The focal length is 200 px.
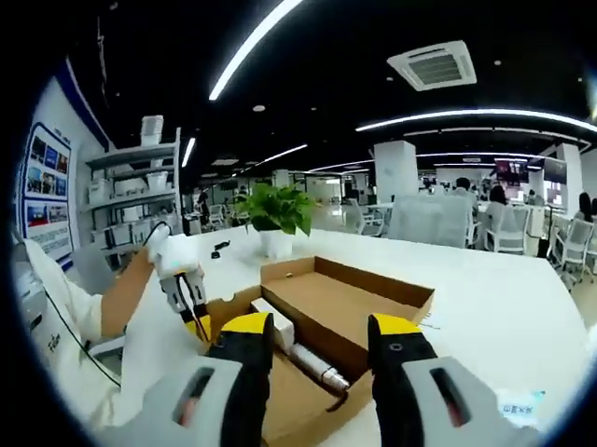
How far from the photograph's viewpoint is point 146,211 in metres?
2.300

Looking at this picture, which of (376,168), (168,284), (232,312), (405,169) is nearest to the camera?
(168,284)

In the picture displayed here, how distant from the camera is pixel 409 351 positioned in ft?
0.214

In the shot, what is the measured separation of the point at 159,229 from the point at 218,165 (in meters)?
5.505

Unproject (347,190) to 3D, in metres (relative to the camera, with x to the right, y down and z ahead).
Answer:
(0.902, -0.996, 5.201)

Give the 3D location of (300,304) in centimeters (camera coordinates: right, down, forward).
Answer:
(-2.2, 12.8, 31.1)

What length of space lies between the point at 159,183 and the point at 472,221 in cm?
377.5

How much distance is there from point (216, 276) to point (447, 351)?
74.0 cm

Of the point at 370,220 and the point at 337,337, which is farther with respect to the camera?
the point at 370,220

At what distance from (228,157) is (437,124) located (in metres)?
5.388

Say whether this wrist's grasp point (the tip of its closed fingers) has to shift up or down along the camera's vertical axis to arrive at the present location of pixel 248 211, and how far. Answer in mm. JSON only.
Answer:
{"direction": "up", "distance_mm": 121}

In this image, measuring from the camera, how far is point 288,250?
0.875 meters

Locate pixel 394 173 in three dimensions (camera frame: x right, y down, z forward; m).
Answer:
(2.178, -1.462, 4.915)

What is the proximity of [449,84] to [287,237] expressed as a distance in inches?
109.22

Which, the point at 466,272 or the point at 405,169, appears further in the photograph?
the point at 405,169

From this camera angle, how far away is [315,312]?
0.931ft

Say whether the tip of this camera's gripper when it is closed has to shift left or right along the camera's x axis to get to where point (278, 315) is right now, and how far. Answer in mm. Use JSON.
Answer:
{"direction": "left", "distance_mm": 73}

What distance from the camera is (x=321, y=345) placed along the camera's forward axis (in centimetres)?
25.3

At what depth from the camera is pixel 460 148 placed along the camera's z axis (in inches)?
151.46

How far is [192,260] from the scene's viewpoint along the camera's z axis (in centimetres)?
26.2

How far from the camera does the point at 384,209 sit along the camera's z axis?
3626 millimetres

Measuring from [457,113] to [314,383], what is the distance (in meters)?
4.032

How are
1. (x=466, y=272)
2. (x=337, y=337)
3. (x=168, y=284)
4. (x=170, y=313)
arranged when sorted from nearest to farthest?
(x=337, y=337)
(x=168, y=284)
(x=170, y=313)
(x=466, y=272)

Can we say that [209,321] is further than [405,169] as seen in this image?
No

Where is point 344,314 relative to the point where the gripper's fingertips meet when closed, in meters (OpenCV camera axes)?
(0.036, 0.078, 0.151)

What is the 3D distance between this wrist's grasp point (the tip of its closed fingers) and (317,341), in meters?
0.175

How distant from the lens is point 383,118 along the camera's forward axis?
3.320 m
